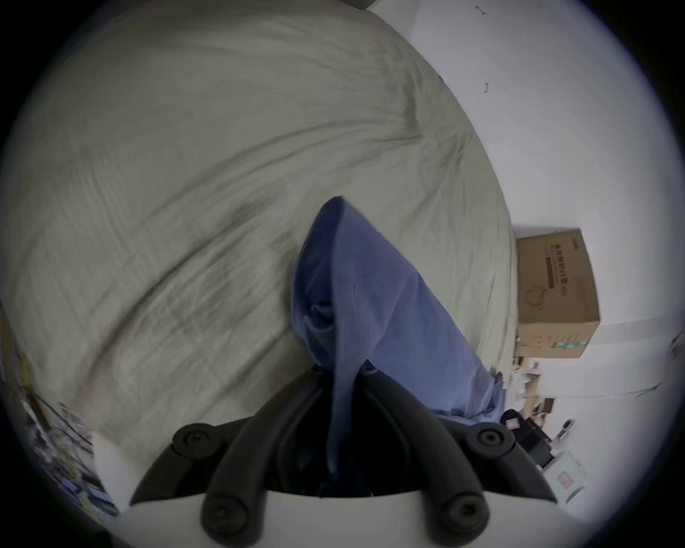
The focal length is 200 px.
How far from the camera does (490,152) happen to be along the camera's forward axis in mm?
694

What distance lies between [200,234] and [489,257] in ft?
1.55

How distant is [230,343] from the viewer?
0.08m

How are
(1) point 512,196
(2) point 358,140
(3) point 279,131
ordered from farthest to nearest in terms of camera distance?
(1) point 512,196 > (2) point 358,140 > (3) point 279,131

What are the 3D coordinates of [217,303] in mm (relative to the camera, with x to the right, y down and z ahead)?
(-55, 13, 78)

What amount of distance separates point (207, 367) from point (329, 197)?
0.11m

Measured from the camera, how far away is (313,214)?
4.40 inches

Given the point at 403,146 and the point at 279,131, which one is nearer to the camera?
the point at 279,131

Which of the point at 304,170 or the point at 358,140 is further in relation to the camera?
the point at 358,140

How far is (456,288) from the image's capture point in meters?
0.23

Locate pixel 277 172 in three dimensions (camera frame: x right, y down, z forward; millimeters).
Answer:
(-36, -56, 99)

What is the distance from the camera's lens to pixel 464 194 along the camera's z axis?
291 millimetres

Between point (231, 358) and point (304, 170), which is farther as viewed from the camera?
point (304, 170)

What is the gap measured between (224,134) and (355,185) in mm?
92

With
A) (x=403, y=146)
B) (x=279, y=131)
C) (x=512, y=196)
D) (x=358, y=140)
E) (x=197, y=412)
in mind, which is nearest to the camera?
(x=197, y=412)

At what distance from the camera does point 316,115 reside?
0.12 meters

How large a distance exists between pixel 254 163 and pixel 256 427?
0.12 metres

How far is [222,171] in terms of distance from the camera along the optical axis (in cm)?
8.1

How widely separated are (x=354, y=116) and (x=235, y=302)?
0.564 ft

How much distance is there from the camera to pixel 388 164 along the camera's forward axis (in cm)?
16.2

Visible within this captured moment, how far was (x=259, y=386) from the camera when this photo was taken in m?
0.09

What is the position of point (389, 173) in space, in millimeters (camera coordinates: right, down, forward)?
(41, -89, 162)

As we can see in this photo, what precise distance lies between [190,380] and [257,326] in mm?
42
